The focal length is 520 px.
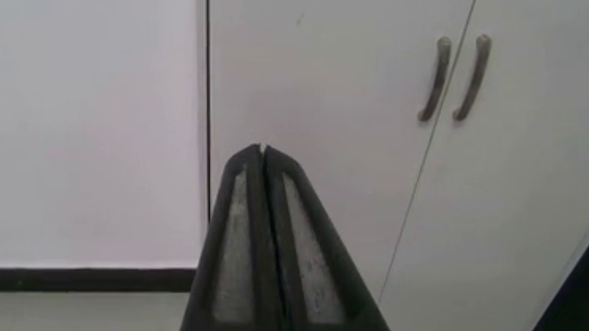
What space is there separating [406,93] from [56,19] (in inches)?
18.52

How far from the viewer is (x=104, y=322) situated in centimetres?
94.5

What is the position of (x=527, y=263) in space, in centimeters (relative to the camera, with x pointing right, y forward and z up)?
(28.7, 69.9, -12.4)

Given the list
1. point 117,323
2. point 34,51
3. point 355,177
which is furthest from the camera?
point 117,323

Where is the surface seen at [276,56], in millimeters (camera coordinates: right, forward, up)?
(-18, 464, 95)

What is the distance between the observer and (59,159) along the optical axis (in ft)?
2.65

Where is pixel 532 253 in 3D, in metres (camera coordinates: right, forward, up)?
(0.288, 0.689, -0.110)

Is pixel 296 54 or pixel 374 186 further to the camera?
pixel 374 186

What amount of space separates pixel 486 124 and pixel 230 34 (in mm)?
277

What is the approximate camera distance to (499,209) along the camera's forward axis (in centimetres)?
63.3

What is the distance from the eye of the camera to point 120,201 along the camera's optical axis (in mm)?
875

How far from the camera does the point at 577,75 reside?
0.54 meters

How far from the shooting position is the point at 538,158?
592 millimetres

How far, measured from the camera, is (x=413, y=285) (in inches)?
27.69

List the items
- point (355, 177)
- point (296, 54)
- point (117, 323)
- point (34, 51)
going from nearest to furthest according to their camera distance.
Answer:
point (296, 54)
point (355, 177)
point (34, 51)
point (117, 323)

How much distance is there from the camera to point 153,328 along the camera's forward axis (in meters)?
0.95

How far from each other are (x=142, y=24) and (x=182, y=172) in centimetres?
25.9

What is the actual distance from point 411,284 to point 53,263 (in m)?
0.66

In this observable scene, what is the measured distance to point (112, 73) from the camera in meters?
0.73

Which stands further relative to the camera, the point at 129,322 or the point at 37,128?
the point at 129,322

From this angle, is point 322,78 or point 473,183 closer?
point 322,78

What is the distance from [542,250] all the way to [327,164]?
317 millimetres

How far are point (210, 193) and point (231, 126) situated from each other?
0.258 ft
